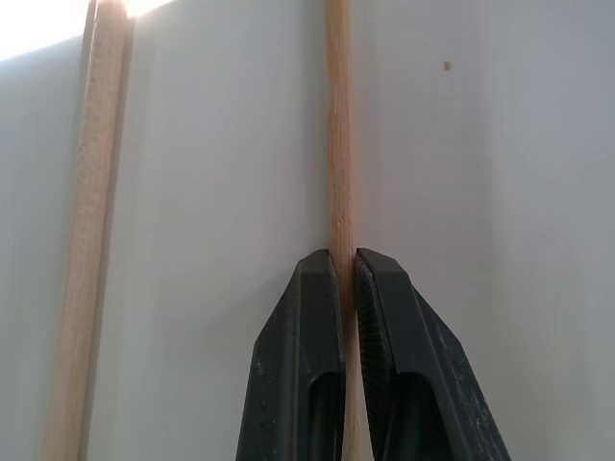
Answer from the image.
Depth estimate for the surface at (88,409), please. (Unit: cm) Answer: It's 10.6 cm away.
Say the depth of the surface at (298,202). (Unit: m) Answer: Its depth is about 0.106 m.
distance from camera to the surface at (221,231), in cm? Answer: Roughly 11.0 cm.
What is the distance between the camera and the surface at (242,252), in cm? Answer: Around 10.8 cm.
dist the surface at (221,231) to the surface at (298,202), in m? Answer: Best guess: 0.024 m.
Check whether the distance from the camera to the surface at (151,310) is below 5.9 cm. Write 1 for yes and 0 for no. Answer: 0
